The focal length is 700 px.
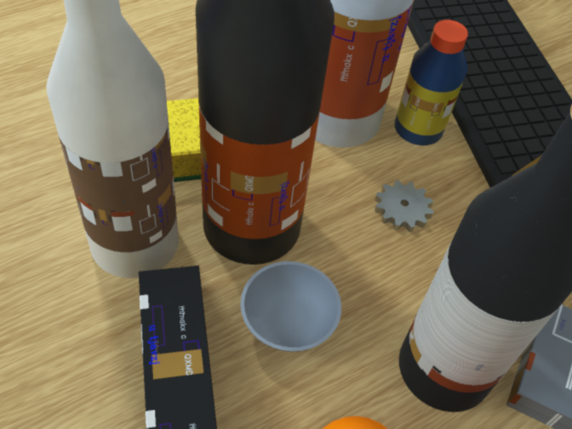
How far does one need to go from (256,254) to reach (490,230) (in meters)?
0.245

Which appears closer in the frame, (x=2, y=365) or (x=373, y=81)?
(x=2, y=365)

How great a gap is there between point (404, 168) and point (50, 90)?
0.358 metres

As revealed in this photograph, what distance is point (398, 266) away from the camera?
0.612 m

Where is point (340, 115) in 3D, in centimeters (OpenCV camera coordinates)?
(5.1, -9.3, 65.3)

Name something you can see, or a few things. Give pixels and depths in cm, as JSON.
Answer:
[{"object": "keyboard", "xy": [499, 84], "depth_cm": 73.7}, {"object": "bowl", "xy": [290, 306], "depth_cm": 57.6}, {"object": "gear", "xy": [401, 213], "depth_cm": 63.7}]

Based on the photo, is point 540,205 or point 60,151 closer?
point 540,205

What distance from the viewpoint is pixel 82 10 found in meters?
0.392

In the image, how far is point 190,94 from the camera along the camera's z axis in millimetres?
716

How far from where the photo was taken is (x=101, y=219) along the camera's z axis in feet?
1.703

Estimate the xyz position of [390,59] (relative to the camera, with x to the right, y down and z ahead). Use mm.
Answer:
(91, -136, 612)

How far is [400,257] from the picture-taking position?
618 millimetres

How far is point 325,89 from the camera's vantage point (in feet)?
2.084

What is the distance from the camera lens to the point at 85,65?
1.363 feet

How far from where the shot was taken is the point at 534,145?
2.255ft

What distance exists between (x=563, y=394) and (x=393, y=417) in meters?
0.128

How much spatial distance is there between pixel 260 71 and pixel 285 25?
0.032 m
